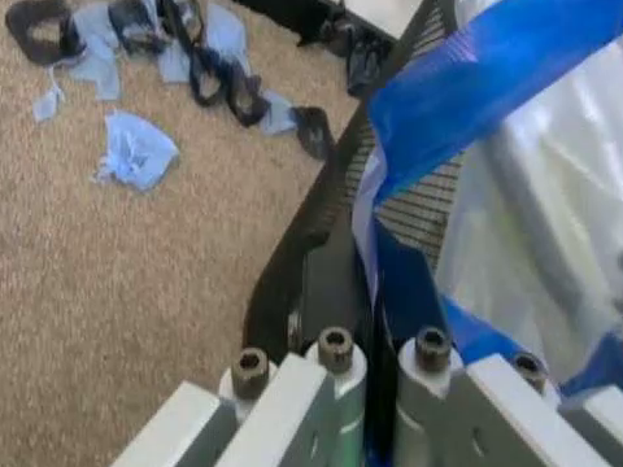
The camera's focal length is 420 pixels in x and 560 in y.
**Estimate how far the spot at pixel (x=230, y=245) lies from the spot at pixel (x=3, y=129) in the physical scene. [centimeters] Digits only.**
18.8

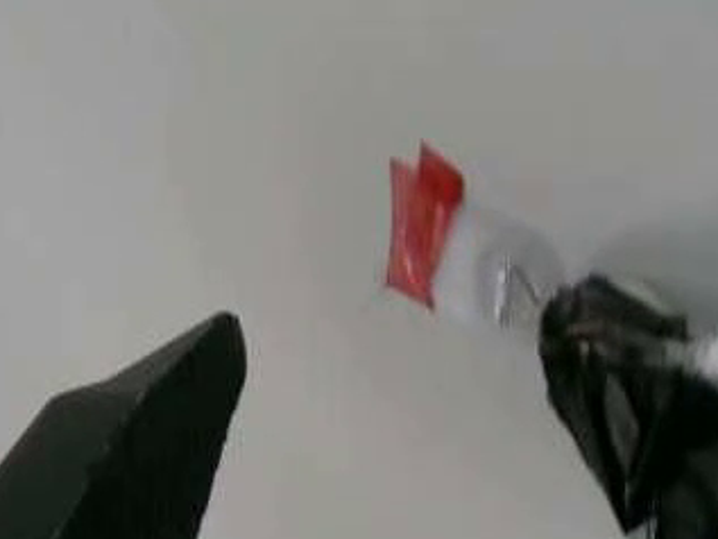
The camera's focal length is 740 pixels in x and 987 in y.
**Estimate how far the spot at pixel (x=705, y=243) lies from the spot at pixel (x=655, y=254) in the physical scene. [centimeters] Digits only.**
2.0

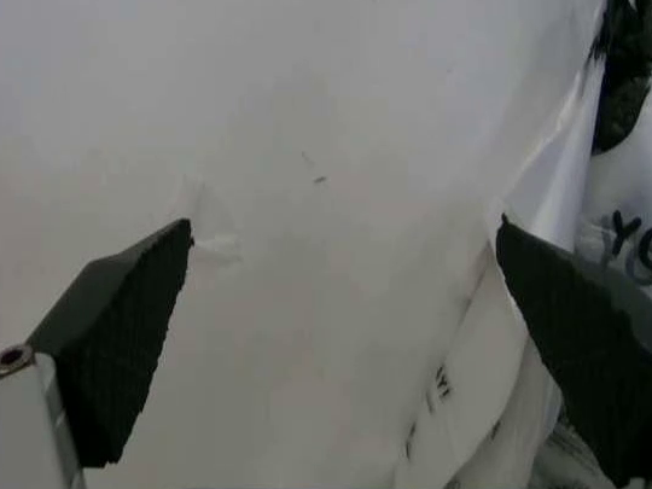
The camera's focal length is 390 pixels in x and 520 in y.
**Estimate how far the spot at pixel (x=289, y=138) lies from the spot at pixel (x=202, y=28) in the physical scene. [centimeters] Digits only.**
11.0

